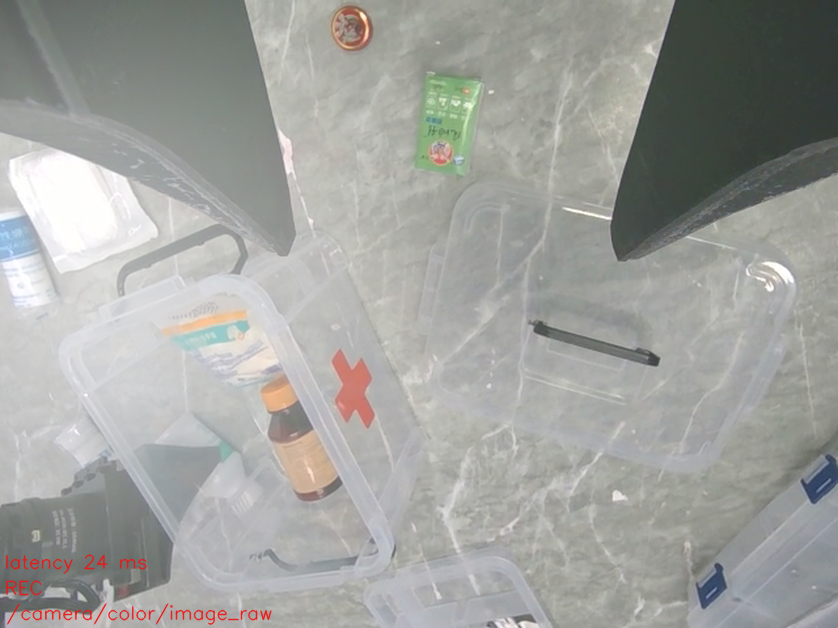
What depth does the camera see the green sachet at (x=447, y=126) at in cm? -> About 34.8 cm.
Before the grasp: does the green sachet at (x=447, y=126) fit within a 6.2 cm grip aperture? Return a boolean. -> True
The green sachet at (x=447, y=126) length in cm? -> About 5.7 cm.
